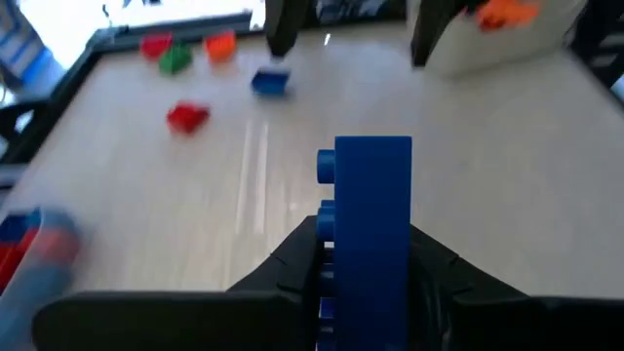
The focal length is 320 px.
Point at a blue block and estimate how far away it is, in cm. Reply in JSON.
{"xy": [371, 174], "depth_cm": 7.5}
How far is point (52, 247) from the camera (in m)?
0.280
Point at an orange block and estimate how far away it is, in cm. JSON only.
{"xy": [219, 44], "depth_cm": 48.8}
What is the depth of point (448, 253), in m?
0.077
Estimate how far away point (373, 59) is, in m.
0.456
